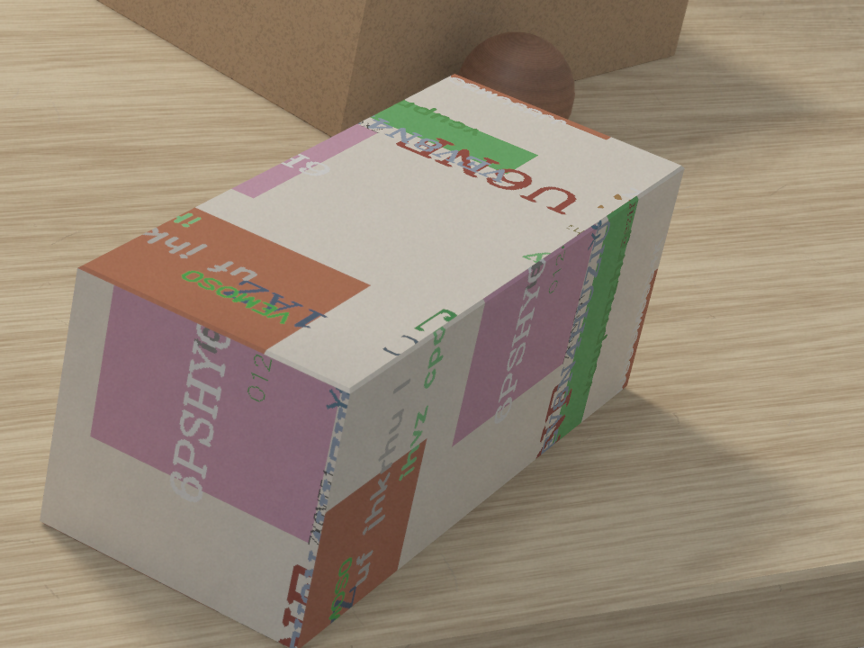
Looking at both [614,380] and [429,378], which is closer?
[429,378]

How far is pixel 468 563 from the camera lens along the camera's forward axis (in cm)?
66.2

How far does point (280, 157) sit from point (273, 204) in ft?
0.649

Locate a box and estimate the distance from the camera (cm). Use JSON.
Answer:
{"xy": [352, 351], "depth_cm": 59.7}

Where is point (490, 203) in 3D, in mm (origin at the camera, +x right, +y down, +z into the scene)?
(15, -31, 680)

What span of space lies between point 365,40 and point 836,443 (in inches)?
8.32

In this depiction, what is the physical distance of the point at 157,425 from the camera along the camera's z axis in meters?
0.611

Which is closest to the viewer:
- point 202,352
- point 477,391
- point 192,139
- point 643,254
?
point 202,352

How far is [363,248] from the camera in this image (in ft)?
2.110

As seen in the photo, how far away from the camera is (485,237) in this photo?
0.662 meters

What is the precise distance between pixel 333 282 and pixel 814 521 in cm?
16.7

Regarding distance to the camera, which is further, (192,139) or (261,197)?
(192,139)

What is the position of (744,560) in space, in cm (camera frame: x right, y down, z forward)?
(8.1, 6.1, 68.9)

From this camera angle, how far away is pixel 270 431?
0.595 m

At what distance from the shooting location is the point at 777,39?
1.038 m

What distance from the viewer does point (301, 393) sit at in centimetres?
58.8

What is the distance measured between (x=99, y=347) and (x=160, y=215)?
190 millimetres

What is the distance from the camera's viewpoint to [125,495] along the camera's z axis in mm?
623
